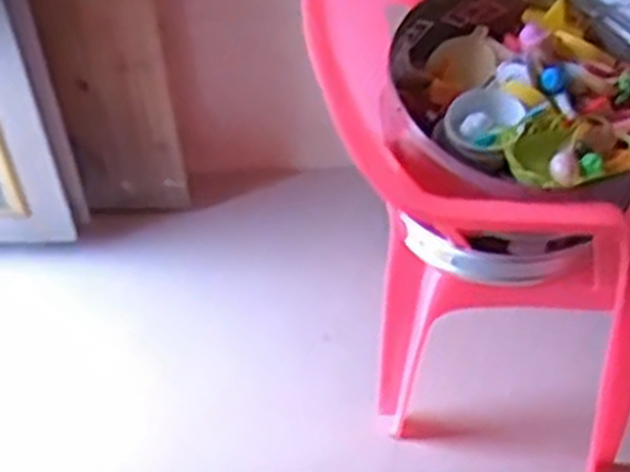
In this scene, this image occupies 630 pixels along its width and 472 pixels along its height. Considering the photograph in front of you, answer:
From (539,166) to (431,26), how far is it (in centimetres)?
32.3

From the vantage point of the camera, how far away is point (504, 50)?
4.523ft

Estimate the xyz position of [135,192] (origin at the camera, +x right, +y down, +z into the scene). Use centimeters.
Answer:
(-38.0, -9.2, 205.2)

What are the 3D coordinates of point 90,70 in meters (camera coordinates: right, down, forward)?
(-0.424, -0.313, 1.838)

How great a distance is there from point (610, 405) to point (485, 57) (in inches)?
23.51

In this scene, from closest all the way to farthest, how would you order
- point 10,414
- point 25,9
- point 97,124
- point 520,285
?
point 520,285 < point 25,9 < point 97,124 < point 10,414

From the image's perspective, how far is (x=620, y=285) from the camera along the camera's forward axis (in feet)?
4.38

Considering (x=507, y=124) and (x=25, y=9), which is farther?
(x=25, y=9)

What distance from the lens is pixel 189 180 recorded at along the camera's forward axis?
206.7cm

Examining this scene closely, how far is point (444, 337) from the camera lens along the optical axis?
1.50 meters

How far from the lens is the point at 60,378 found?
7.078 ft

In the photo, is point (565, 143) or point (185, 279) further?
point (185, 279)

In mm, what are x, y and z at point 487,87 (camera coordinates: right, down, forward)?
(231, -198, 1282)

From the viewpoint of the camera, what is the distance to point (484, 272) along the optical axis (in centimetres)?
137.1

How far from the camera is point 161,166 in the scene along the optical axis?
6.653 feet

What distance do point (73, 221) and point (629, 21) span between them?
3.845ft

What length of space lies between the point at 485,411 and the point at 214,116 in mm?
822

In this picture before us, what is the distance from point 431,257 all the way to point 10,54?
2.841 feet

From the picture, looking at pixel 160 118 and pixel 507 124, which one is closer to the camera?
pixel 507 124

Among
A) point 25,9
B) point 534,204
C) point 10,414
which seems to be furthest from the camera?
point 10,414

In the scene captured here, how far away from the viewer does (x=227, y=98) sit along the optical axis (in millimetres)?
1942

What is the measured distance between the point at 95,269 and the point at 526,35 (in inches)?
43.27

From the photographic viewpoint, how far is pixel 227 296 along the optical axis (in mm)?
1981
